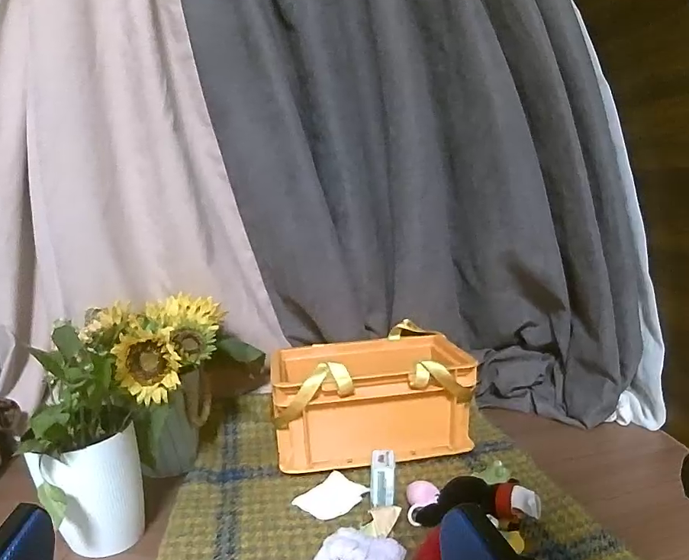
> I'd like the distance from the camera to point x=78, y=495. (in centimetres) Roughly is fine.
40 centimetres
